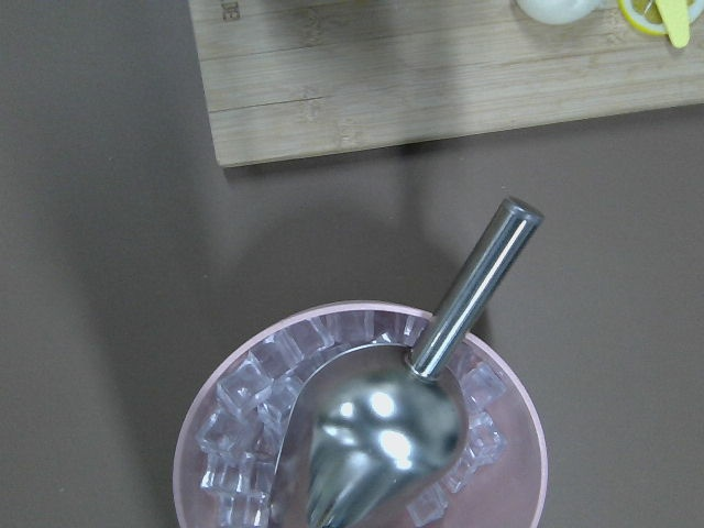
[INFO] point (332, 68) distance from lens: 31.3 cm
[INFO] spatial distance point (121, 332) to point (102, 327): 1.3 cm
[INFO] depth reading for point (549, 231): 34.8 cm
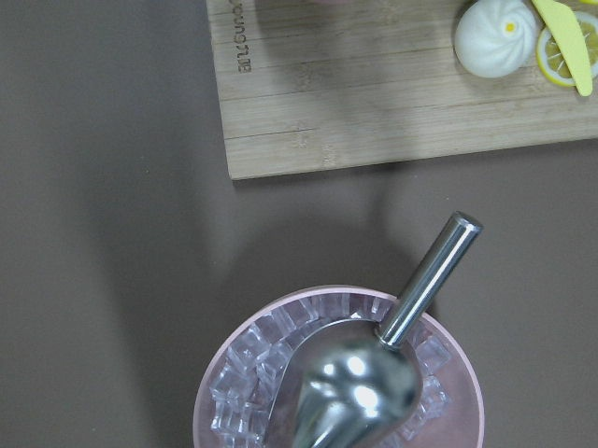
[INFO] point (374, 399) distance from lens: 27.2 cm
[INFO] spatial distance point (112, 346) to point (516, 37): 41.3 cm
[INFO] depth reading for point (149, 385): 38.8 cm
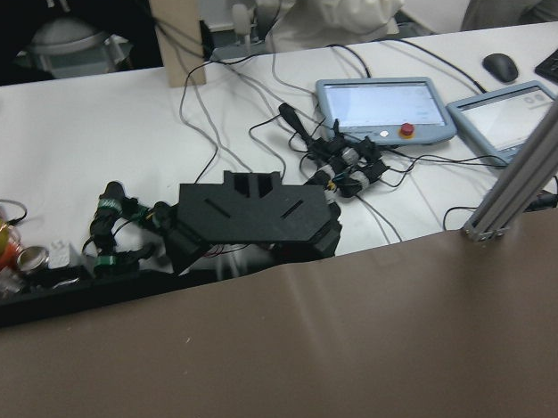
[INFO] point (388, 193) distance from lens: 86.4 cm
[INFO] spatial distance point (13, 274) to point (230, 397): 39.6 cm
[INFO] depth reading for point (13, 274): 64.5 cm
